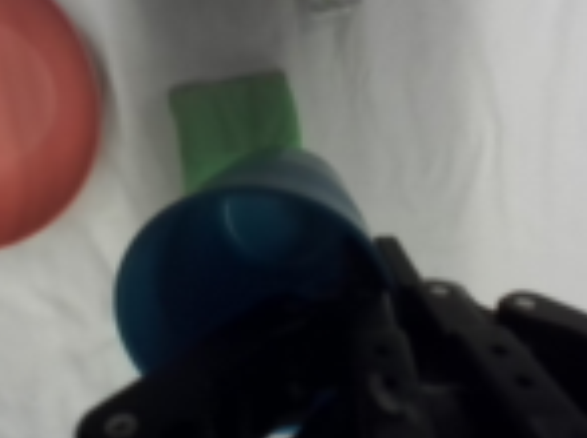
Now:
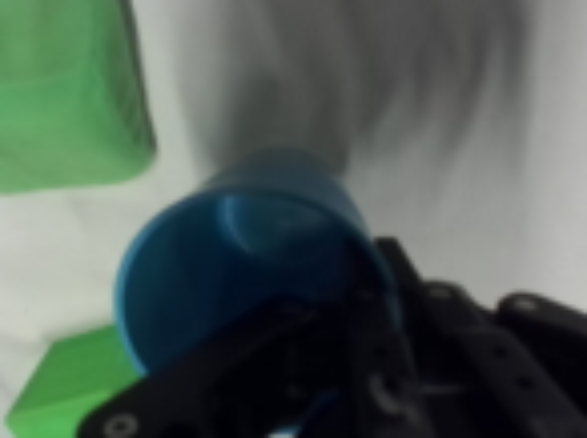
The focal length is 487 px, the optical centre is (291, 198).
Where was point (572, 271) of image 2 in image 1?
[532, 268]
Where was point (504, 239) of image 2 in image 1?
[494, 249]
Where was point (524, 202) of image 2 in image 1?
[504, 226]
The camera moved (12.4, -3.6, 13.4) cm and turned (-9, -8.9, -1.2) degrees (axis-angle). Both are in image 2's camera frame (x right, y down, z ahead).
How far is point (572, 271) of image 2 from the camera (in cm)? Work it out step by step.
Match in image 1: (532, 268)
Lens distortion: small
Without the rotation = (532, 268) rotated by (9, 8.9, 1.2) degrees = (630, 200)
Shift in y = 200 - 271 = -71 px
Pixels from centre = 200 - 198 = 2 px
Depth = (focal length × move down - pixels from centre × move ahead) / shift = (487 × (-3.6) - 2 × 13.4) / (-71) = (-1753.2 - 26.8) / (-71) = -1780 / (-71) = 25.1 cm
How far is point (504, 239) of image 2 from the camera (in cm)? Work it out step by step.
Match in image 1: (494, 249)
Lens distortion: small
Without the rotation = (494, 249) rotated by (9, 8.9, 1.2) degrees = (588, 179)
Shift in x = 588 - 504 = 84 px
Pixels from centre = 588 - 291 = 297 px
Depth = (focal length × move right - pixels from centre × move ahead) / shift = (487 × 12.4 - 297 × 13.4) / 84 = (6038.8 - 3979.8) / 84 = 2059 / 84 = 24.5 cm
